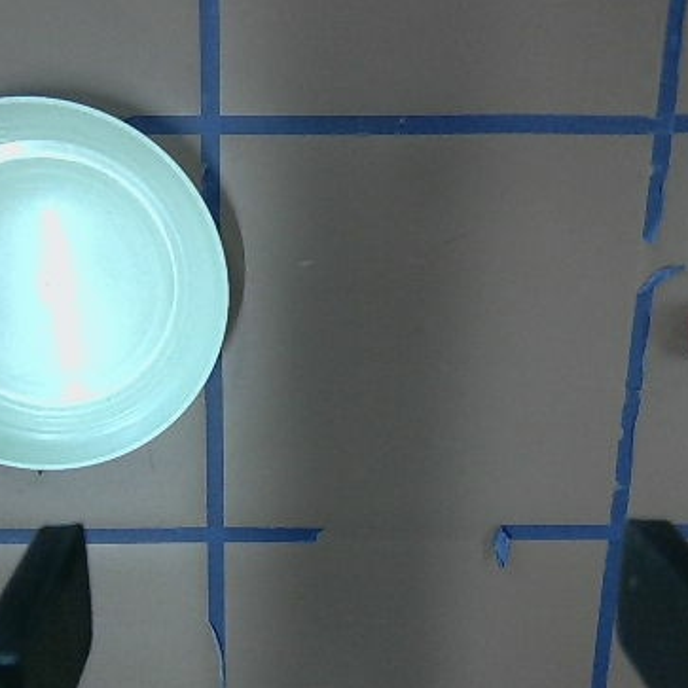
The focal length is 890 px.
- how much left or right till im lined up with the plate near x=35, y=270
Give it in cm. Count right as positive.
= -15.5
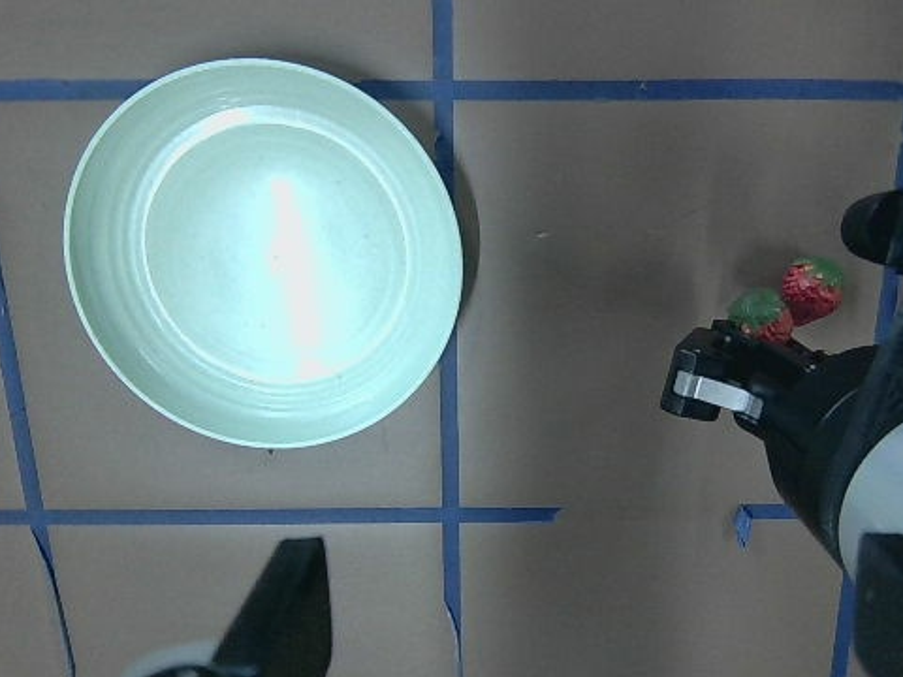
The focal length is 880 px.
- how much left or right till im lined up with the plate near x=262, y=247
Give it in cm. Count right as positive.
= -15.6
